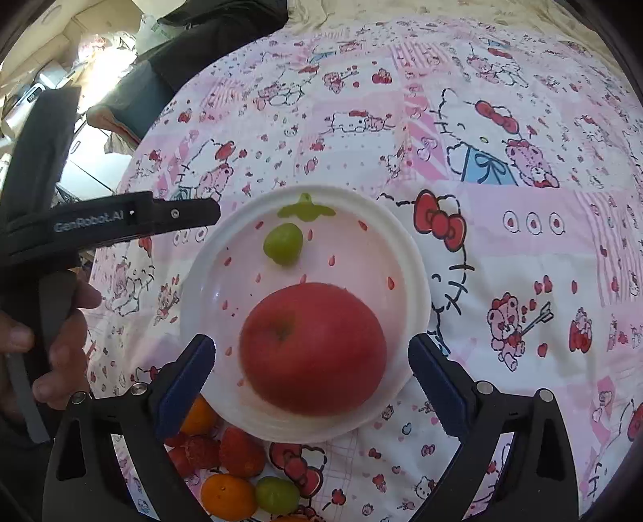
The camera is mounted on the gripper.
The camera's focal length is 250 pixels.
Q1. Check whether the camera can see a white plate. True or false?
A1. true

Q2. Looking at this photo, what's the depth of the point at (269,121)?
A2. 0.281 m

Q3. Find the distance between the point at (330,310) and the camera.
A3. 0.114 m

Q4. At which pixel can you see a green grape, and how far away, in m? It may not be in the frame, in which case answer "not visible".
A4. (283,243), 0.192 m

